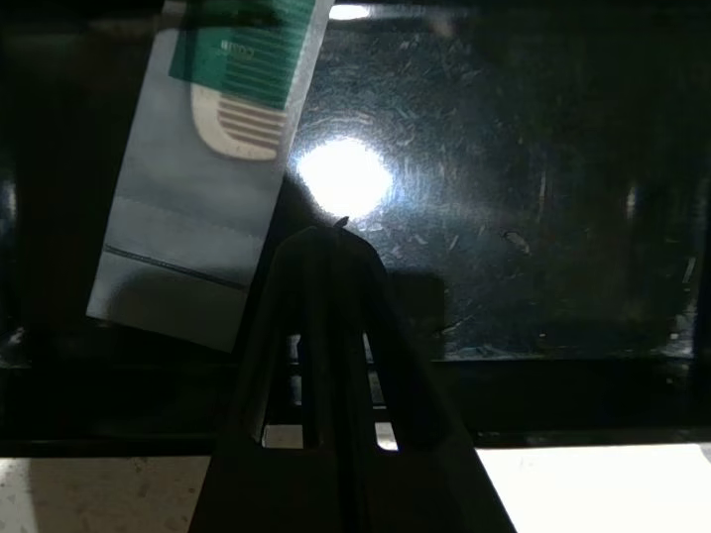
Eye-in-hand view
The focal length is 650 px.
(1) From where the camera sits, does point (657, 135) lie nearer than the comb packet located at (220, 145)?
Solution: No
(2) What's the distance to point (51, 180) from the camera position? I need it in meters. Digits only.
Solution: 0.162
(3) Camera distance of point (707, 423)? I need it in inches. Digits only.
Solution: 6.1
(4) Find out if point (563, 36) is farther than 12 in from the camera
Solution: No
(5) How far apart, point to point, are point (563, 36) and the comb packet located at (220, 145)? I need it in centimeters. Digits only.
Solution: 9.4
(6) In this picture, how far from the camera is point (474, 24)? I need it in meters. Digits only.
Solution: 0.173
